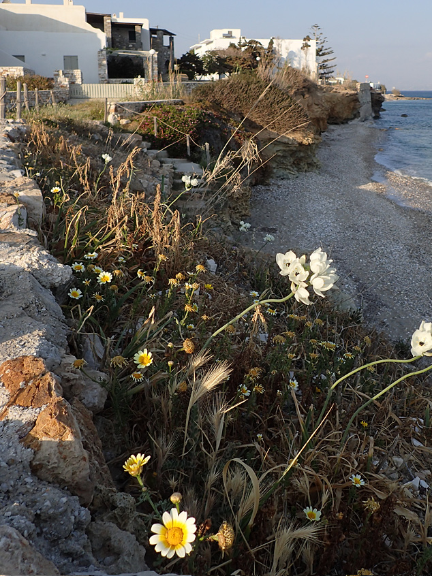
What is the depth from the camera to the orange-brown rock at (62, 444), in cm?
172.1
